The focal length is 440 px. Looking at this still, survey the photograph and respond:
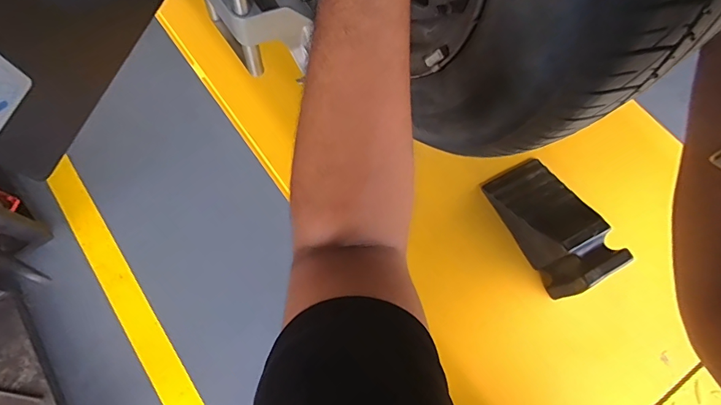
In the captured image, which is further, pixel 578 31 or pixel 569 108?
pixel 569 108

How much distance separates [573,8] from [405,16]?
0.096 m

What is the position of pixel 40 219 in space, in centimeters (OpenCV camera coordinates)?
(-111.0, 5.7, 151.6)

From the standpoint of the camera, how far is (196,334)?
1534 millimetres

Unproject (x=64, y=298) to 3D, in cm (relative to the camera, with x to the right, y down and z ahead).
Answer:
(-97.6, 31.7, 143.9)

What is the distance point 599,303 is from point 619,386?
0.098m

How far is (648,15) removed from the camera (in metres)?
0.236

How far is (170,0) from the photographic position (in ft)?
2.385

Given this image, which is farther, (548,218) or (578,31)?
(548,218)

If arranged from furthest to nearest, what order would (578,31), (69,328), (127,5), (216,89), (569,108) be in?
(69,328)
(216,89)
(127,5)
(569,108)
(578,31)

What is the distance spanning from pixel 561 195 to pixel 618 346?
0.645ft

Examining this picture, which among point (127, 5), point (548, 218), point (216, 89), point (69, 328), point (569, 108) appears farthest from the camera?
point (69, 328)

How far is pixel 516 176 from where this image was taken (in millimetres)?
607

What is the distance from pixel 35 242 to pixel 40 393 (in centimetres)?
48.5

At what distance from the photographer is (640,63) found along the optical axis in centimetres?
26.7

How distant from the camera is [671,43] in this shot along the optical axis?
26.0 centimetres

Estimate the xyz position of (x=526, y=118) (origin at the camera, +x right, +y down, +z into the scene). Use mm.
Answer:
(127, -65, 341)

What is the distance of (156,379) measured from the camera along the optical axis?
4.587 ft

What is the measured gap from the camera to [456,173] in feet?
2.169

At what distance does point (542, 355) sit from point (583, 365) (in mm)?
50

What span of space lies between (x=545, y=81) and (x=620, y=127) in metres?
0.406

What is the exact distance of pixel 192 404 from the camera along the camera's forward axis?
1388 mm

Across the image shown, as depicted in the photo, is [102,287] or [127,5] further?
[102,287]
